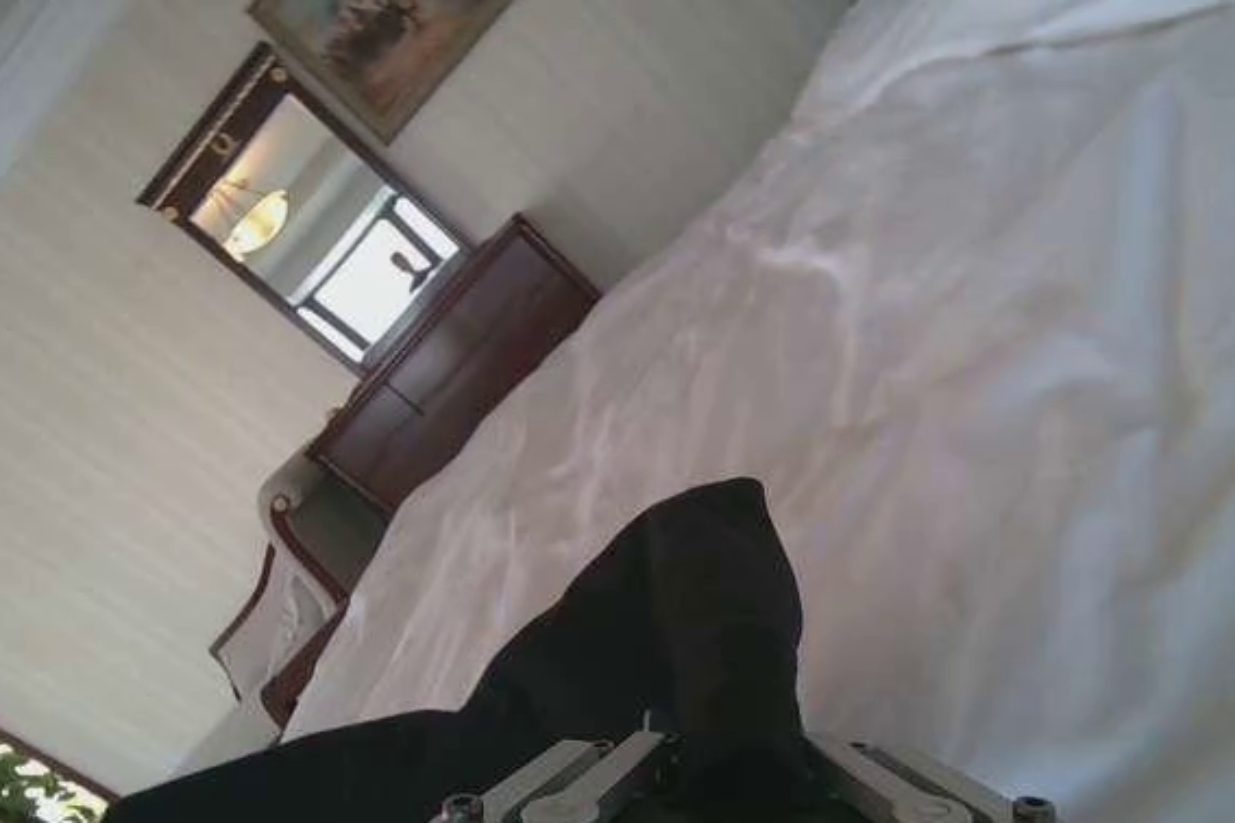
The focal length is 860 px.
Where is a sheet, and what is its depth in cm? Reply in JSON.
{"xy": [1026, 321], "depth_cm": 39.1}
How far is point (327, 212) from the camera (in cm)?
321.6
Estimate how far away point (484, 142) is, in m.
3.23
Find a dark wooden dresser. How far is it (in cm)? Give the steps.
Position in the image: (519, 299)
Endpoints: (344, 480), (558, 254)
Size in the image = √((558 - 344)² + (480 - 254)²) = 311 px
Real size ≈ 113.4 cm
Distance = focal length × real size / size in the image = 860 × 113.4 / 311 = 313.6 cm
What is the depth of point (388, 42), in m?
3.06
